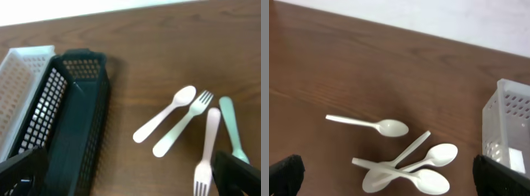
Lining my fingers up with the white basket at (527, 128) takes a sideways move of 311 mm right.
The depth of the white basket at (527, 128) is 394 mm.
